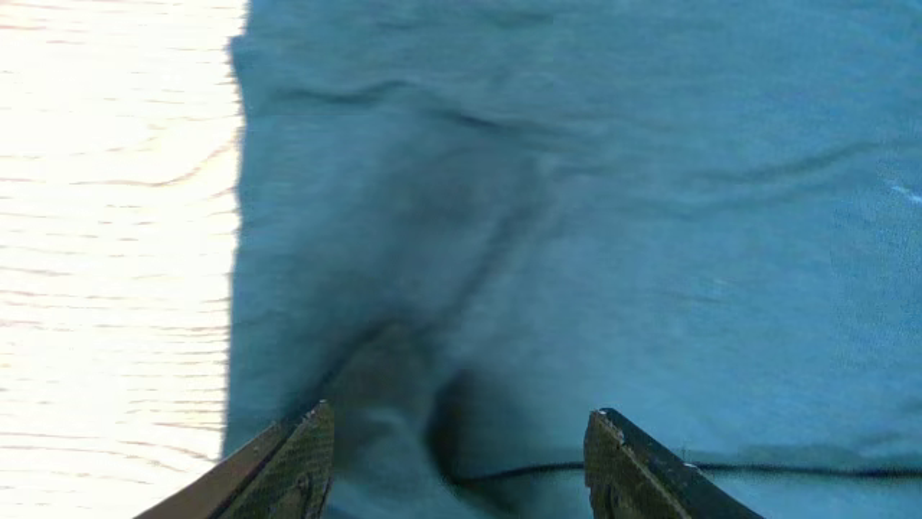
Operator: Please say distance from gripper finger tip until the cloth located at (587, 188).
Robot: About 12.2cm.
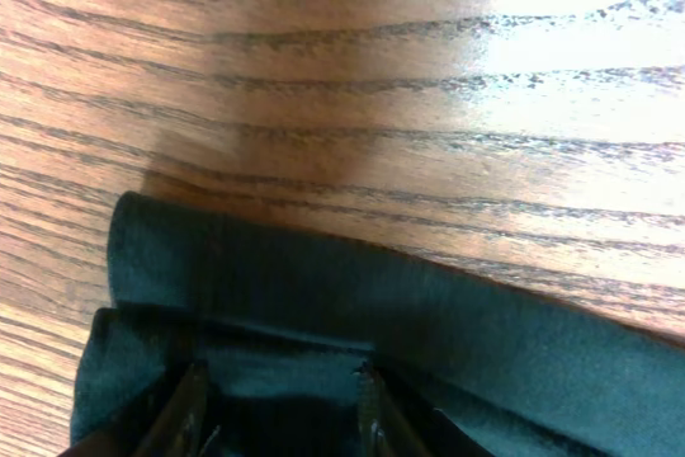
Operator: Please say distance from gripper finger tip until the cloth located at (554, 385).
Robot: About 5.7cm.
